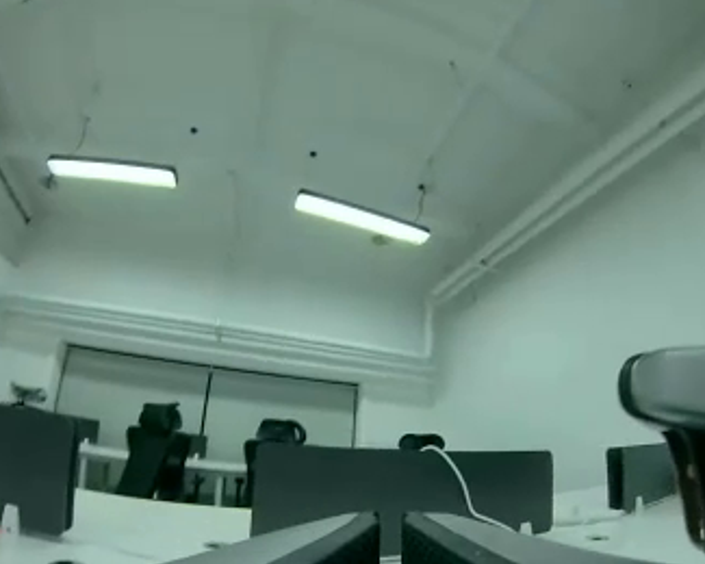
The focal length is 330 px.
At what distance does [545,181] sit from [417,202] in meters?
1.313

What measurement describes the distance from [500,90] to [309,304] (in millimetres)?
2882

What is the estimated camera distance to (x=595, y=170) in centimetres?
211.7

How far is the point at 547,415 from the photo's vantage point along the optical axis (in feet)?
7.488

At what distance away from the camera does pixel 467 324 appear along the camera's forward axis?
369.7 centimetres

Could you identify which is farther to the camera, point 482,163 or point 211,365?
point 211,365

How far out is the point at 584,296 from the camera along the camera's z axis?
231.1 centimetres

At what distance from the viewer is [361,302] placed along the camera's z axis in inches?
160.45

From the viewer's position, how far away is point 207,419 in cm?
350.7

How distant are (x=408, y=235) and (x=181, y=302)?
255.4 cm

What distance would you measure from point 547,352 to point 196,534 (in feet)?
9.249

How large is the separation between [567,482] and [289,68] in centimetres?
384.8

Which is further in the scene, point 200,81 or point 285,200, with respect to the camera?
point 285,200

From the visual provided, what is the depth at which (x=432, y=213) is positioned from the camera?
3562 mm

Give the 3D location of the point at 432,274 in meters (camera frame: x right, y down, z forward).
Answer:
(1.075, -0.121, 4.378)

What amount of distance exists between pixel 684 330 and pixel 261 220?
157.30 inches

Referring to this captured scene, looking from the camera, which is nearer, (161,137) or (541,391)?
(541,391)

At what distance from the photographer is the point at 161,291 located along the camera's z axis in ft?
11.598

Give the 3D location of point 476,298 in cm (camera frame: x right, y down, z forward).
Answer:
(144.0, 15.8, 368.1)

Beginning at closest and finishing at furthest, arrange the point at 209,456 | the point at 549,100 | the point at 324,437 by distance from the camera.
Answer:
the point at 549,100
the point at 209,456
the point at 324,437

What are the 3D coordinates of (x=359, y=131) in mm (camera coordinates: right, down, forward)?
(40, -1325, 2869)

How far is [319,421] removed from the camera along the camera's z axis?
384.0cm

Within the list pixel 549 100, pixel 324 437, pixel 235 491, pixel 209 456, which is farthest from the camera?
pixel 324 437
